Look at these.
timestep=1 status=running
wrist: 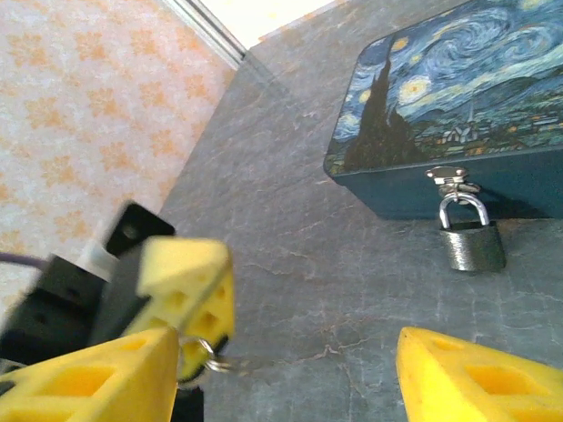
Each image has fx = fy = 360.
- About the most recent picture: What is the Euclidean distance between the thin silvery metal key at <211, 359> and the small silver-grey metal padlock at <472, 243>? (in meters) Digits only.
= 0.160
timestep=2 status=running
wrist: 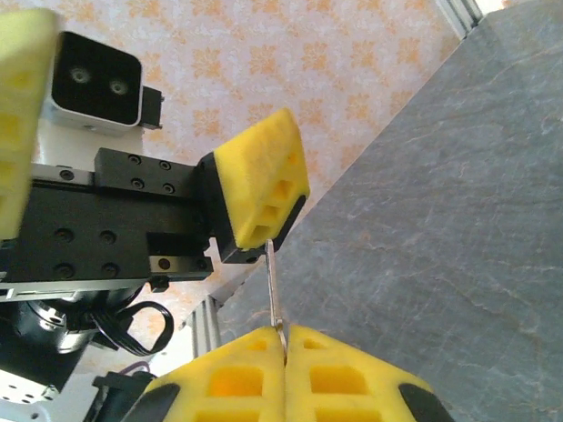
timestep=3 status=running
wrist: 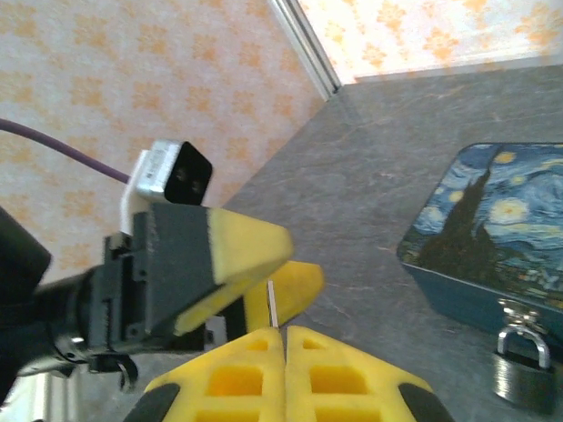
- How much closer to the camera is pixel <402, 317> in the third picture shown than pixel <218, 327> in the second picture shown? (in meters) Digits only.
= 0.294
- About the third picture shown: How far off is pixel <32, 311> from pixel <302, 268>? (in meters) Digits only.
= 0.160
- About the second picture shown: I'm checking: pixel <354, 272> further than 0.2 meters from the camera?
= Yes
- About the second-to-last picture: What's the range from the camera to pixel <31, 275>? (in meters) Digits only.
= 0.122
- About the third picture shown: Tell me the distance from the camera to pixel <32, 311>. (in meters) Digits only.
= 0.206
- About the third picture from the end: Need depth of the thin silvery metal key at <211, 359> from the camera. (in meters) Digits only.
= 0.165
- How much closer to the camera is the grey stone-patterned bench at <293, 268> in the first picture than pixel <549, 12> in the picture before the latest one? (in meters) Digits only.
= 0.137
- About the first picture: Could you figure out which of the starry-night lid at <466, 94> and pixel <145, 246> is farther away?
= starry-night lid at <466, 94>
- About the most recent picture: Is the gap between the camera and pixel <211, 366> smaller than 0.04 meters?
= No
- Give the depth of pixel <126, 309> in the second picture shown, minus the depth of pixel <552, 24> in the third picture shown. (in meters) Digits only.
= -0.233
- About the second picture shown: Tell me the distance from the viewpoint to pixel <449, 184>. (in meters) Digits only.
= 0.405
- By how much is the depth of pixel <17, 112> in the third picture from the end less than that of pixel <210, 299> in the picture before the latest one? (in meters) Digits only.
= 0.139
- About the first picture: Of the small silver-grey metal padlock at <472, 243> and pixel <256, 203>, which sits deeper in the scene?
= pixel <256, 203>
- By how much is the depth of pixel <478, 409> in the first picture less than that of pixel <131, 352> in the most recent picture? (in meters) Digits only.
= 0.110
